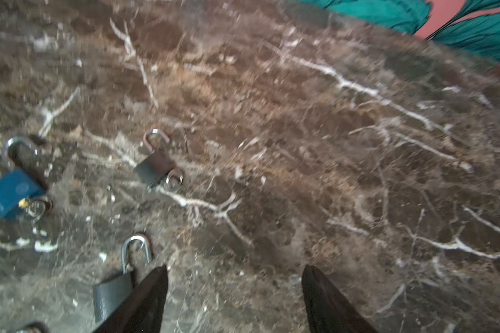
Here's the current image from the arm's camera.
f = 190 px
Input: To tow the black padlock at (158, 169) toward the nearer side edge of the picture, do you pull it right?
1: no
2: yes
Output: 1
Input: From the camera's angle, does the black padlock at (158, 169) head right if it's pushed at the blue padlock at (16, 188)?
1: no
2: yes
Output: 1
